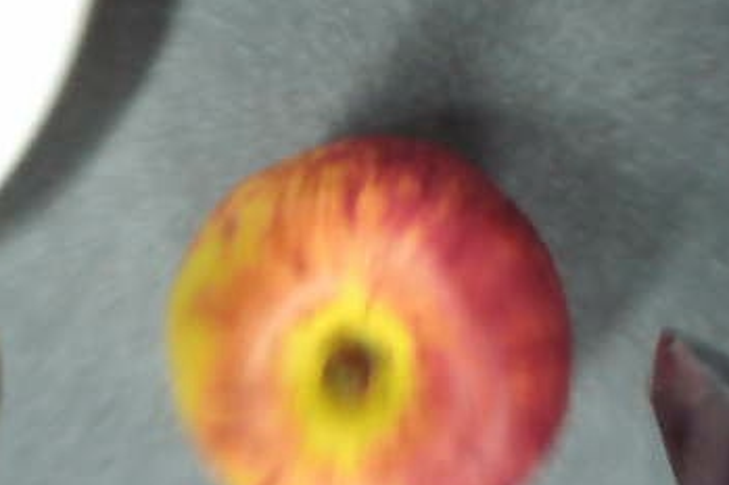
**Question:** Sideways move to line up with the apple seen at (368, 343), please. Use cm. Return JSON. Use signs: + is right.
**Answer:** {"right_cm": 0.6}

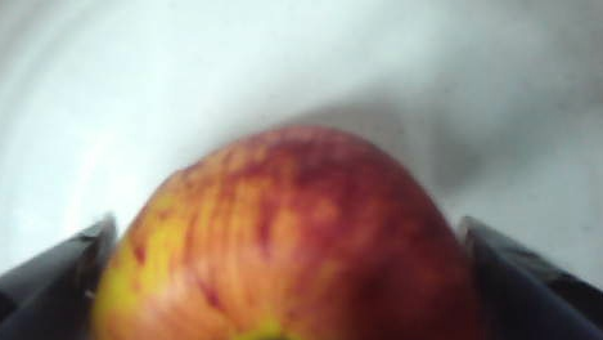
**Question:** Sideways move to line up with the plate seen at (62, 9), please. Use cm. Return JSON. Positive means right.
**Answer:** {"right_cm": -5.3}

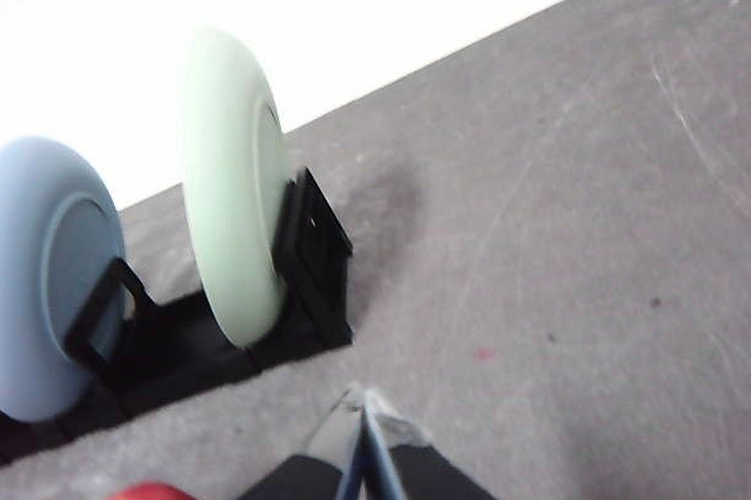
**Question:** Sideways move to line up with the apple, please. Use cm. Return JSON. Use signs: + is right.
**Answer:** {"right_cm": -9.3}

